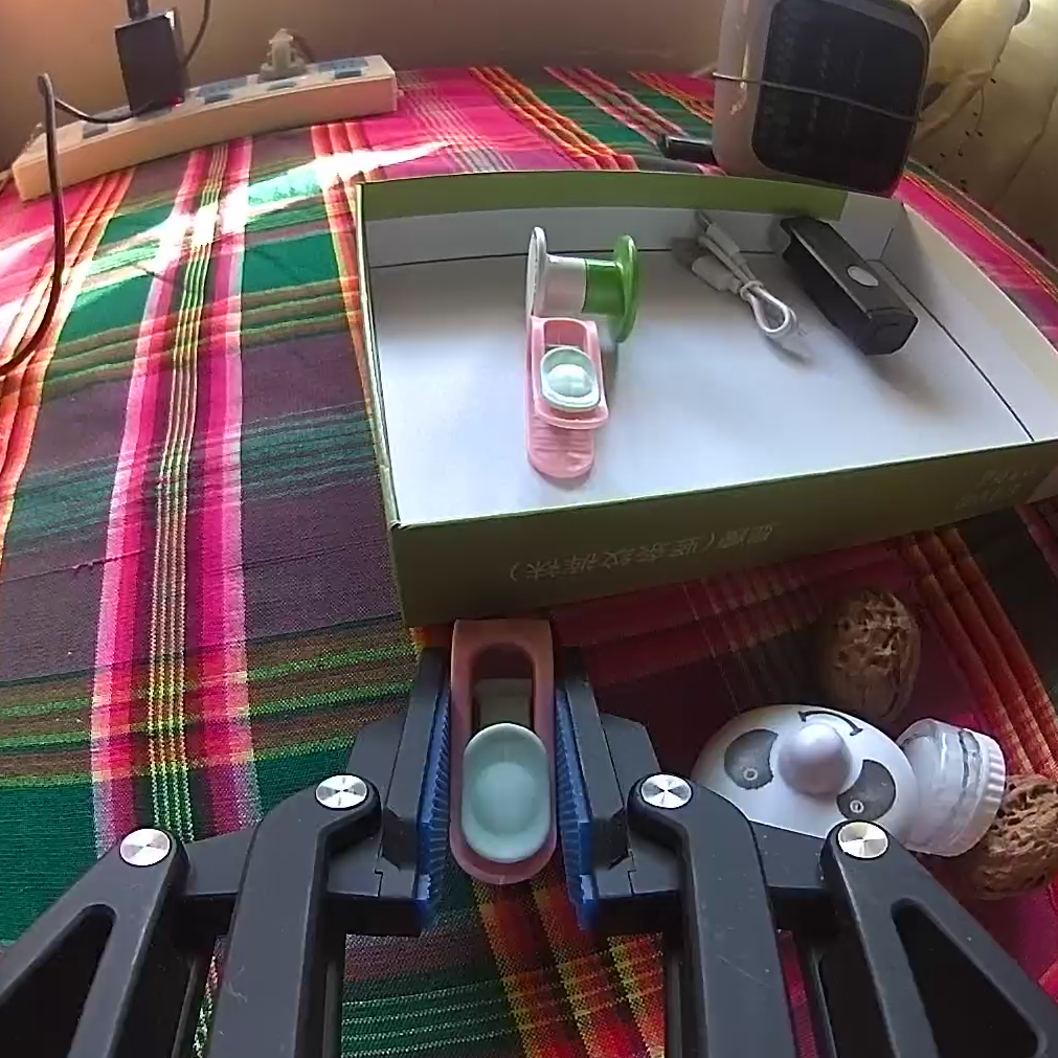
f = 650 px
> If someone pokes the left side of the white panda toy located at <803, 768> from the camera's perspective, does it slide farther or closer with respect to the pink clip located at <564, 352>?
Farther.
> Would nudging the pink clip located at <564, 352> leftward in the camera's view give it more room from the white panda toy located at <803, 768>?
Yes.
> Which of the white panda toy located at <803, 768> or the pink clip located at <564, 352> would a ball rolled straight from the camera at constant speed hit first, if aimed at each in turn?
The white panda toy.
> Suppose a lens blur is added that grows stronger with distance from the camera. Which of the white panda toy located at <803, 768> or the pink clip located at <564, 352> would be less blurred?
The white panda toy.
